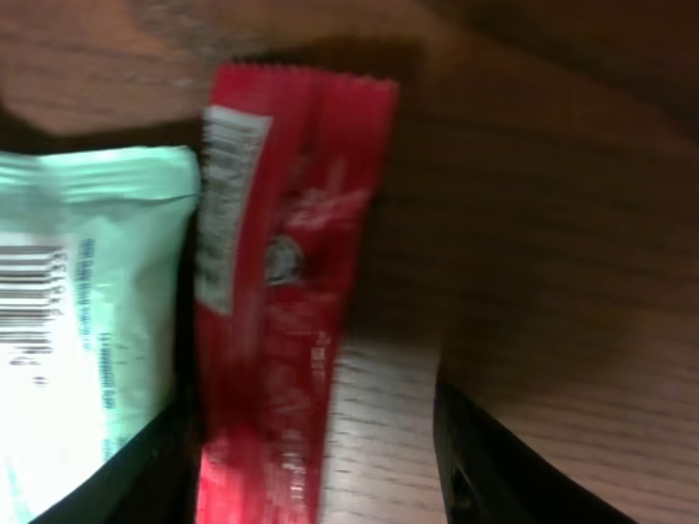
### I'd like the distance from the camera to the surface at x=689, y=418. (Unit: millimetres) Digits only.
101

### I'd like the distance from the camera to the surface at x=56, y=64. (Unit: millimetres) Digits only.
80

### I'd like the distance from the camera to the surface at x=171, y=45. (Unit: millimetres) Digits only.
80

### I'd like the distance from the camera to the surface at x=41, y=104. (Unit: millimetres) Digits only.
82

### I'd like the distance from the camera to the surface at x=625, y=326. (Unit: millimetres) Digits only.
95

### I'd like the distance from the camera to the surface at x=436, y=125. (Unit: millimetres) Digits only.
84

